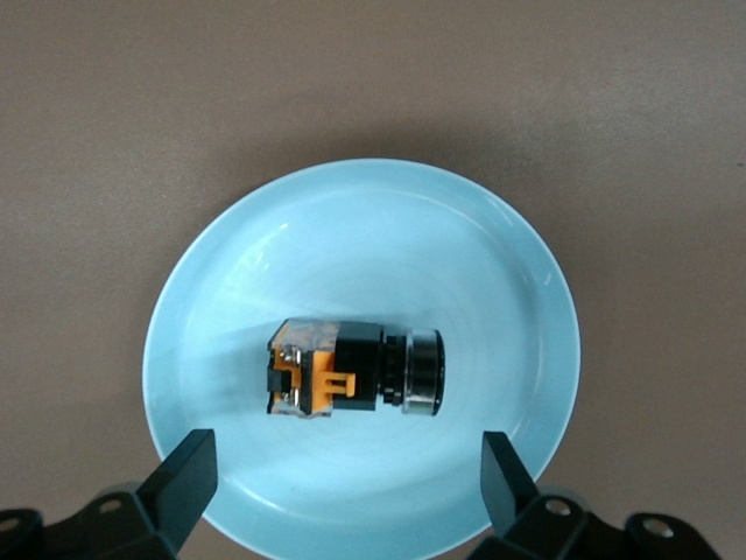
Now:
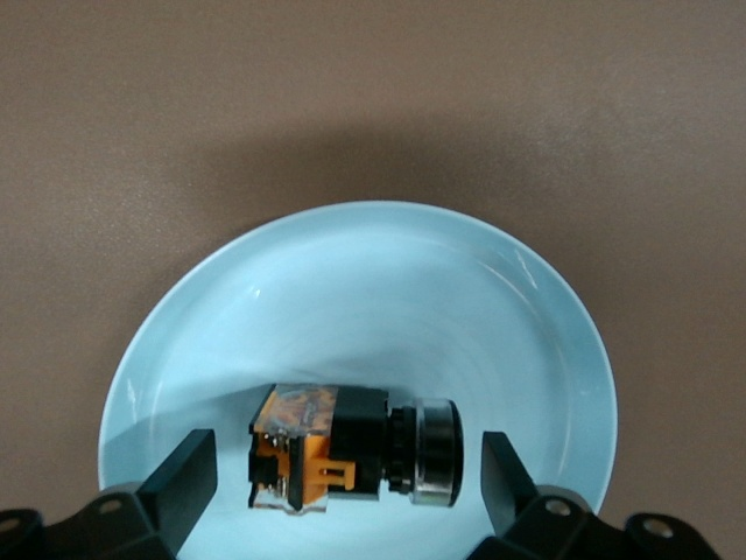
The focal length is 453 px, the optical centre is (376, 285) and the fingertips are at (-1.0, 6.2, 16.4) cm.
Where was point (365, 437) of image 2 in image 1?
[363, 355]
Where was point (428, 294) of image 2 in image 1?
[420, 244]
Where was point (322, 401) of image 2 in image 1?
[327, 331]
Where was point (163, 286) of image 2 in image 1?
[192, 236]
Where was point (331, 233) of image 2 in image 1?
[334, 189]
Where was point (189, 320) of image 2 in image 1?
[215, 262]
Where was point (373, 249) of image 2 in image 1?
[371, 203]
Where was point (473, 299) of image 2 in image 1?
[457, 248]
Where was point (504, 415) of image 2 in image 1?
[483, 349]
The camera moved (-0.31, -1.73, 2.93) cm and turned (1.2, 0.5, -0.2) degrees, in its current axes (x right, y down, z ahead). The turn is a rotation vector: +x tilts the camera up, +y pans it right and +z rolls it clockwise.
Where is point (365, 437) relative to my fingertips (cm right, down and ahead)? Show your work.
In image 1: (363, 355)
Lens distortion: small
Corrected for the turn = (363, 355) rotated by (-1.2, -0.5, 0.2) degrees = (359, 365)
Disparity in y = 365 − 437 = -72 px
Pixels from centre = 365 − 285 = 80 px
Depth = (focal length × move down − pixels from centre × move ahead) / disparity = (453 × (-1.73) − 80 × 2.93) / (-72) = (-783.69 − 234.4) / (-72) = -1018.09 / (-72) = 14.1 cm
Right of the camera = (x − centre x) × depth / focal length = (365 − 376) × 14.1 / 453 = -0.3 cm
Down from the camera = (y − centre y) × depth / focal length = (437 − 285) × 14.1 / 453 = 4.7 cm
From the fingertips = (right, down, depth) − fingertips = (-0.3, 4.7, 14.1) − (-1.0, 6.2, 16.4) = (0.7, -1.5, -2.3) cm
Would the fingertips close on that exact spot? maybe
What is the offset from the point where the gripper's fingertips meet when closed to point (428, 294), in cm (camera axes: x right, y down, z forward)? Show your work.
In image 1: (420, 244)
Lens distortion: small
Corrected for the turn = (420, 244) rotated by (-1.2, -0.5, 0.2) degrees = (416, 254)
Disparity in y = 254 − 294 = -40 px
Pixels from centre = 254 − 285 = -31 px
Depth = (focal length × move down − pixels from centre × move ahead) / disparity = (453 × (-1.73) − (-31) × 2.93) / (-40) = (-783.69 − (-90.83)) / (-40) = -692.86 / (-40) = 17.3 cm
Right of the camera = (x − centre x) × depth / focal length = (428 − 376) × 17.3 / 453 = 2.0 cm
Down from the camera = (y − centre y) × depth / focal length = (294 − 285) × 17.3 / 453 = 0.3 cm
From the fingertips = (right, down, depth) − fingertips = (2.0, 0.3, 17.3) − (-1.0, 6.2, 16.4) = (3.0, -5.9, 0.9) cm
Would the fingertips close on that exact spot? no
